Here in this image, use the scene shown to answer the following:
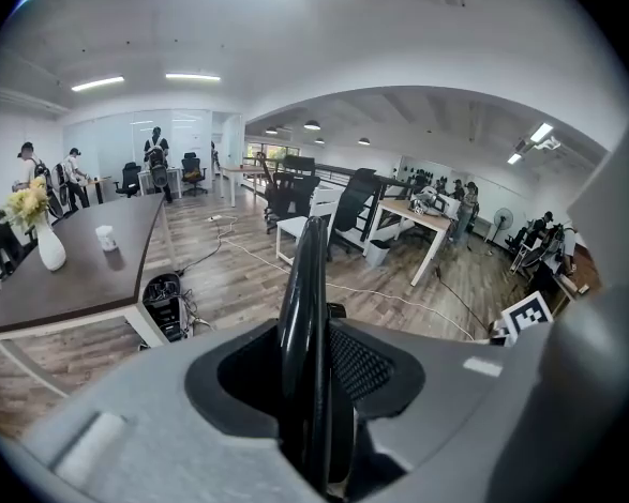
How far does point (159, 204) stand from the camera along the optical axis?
0.742m

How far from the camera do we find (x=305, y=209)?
198.8 centimetres

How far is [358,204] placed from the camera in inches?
74.94

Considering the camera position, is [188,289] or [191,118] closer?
[188,289]

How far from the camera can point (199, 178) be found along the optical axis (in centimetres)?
354.8

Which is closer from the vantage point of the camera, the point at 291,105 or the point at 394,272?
the point at 394,272

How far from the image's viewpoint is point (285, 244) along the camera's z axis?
6.908 feet

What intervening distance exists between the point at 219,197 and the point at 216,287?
3236mm

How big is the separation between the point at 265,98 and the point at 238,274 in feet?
14.978

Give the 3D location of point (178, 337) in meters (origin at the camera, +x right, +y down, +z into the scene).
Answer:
(-0.847, 0.569, 0.767)

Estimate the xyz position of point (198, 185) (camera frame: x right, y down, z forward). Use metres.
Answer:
(-3.384, -1.913, 3.841)

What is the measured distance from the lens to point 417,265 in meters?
2.189

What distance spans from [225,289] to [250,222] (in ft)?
5.116

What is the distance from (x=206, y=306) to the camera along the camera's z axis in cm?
109.3

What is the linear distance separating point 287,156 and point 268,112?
3153 mm

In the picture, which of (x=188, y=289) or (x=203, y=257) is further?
(x=203, y=257)

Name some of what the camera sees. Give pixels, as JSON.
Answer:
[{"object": "long dark rectangular table", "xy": [69, 282]}]

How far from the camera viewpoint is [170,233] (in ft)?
6.020
